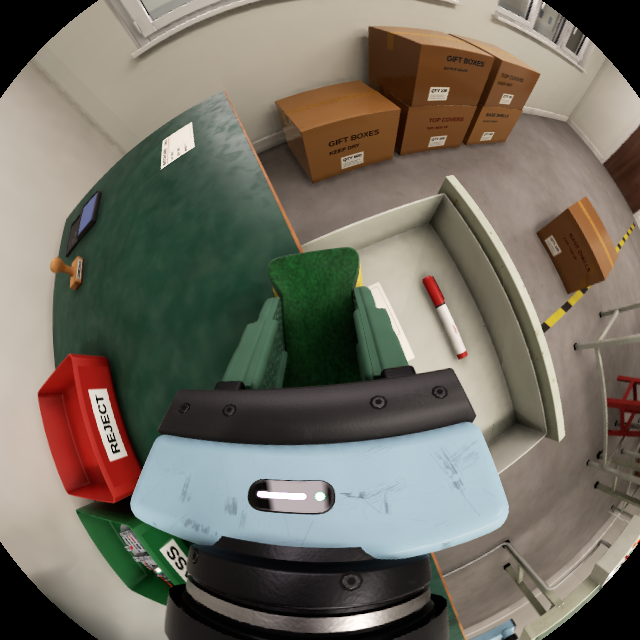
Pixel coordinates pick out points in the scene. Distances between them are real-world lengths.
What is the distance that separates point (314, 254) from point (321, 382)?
0.08 meters

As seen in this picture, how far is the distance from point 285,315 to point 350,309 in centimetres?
4.0

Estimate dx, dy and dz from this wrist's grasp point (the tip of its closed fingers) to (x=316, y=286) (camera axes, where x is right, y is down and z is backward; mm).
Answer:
(-2, -15, 5)

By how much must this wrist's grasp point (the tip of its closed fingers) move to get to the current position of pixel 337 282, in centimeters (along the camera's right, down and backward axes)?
(1.1, -1.7, 0.8)

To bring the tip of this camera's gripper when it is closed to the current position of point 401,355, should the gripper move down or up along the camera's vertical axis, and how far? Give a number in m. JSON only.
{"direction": "down", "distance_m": 0.020}

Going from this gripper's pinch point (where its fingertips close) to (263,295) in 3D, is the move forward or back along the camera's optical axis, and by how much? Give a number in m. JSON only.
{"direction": "forward", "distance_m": 0.075}

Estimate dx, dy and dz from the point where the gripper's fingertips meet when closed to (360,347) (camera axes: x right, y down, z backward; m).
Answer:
(0.017, 0.018, 0.056)

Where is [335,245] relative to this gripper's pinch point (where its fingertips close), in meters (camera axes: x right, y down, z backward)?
(0.022, -0.098, -0.164)

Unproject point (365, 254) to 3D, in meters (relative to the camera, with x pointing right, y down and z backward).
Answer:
(0.073, -0.104, -0.360)

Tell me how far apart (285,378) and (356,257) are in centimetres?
8.8

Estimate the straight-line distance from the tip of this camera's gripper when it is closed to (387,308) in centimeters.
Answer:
21.4

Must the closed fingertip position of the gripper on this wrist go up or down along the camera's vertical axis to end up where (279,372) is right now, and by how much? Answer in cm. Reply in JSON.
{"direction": "down", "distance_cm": 3.4}

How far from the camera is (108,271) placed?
0.893ft

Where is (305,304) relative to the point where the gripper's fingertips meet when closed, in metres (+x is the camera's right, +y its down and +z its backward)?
(-0.009, -0.004, 0.007)

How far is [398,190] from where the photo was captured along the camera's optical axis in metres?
1.04

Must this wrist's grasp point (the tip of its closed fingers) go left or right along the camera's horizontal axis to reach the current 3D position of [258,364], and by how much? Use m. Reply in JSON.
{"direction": "left", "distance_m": 0.026}

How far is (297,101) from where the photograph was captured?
801 millimetres

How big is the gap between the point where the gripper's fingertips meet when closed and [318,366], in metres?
0.04

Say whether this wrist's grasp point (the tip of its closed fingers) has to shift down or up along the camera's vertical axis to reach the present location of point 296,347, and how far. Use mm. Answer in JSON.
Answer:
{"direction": "down", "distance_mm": 23}

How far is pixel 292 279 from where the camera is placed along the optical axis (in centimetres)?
15.0
